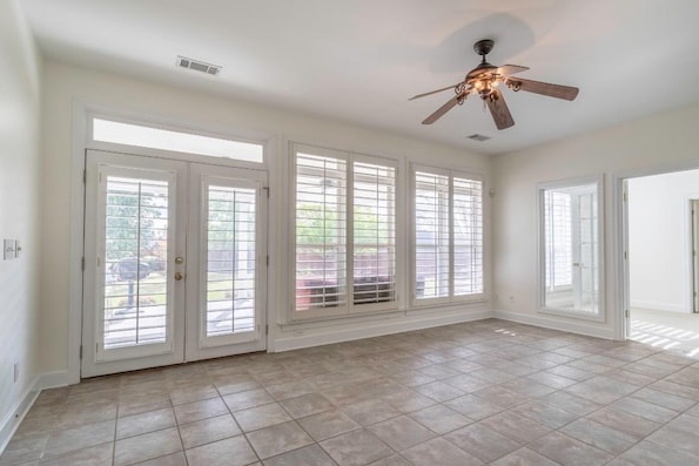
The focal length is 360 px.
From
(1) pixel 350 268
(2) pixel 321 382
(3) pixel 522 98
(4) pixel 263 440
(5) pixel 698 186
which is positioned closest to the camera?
(4) pixel 263 440

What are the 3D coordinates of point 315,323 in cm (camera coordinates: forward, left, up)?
(449, 42, -114)

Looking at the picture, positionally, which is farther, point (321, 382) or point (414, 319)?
point (414, 319)

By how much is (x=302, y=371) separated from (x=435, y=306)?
2.70 meters

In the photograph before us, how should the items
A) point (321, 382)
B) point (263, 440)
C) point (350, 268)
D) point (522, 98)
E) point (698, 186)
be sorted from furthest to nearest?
point (698, 186), point (350, 268), point (522, 98), point (321, 382), point (263, 440)

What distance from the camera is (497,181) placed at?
629 cm

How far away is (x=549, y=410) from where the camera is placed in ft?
8.67

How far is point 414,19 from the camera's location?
8.62 ft

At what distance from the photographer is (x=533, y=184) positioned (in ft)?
18.7

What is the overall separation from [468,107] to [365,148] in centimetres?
143

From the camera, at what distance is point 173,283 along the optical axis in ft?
12.1

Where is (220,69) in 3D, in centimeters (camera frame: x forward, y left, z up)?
(343, 121, 153)

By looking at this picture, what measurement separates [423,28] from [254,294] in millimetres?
3099

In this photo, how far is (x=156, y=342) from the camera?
3600 mm

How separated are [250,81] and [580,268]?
512cm

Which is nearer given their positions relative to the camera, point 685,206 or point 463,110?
point 463,110

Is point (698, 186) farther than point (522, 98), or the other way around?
point (698, 186)

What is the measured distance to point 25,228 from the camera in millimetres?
2808

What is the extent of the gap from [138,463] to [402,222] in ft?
13.2

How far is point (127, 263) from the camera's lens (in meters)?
3.46

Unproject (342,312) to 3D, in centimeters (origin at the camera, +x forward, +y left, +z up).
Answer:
(467, 9, -105)

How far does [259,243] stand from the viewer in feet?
13.6

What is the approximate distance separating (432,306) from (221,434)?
3.82 metres
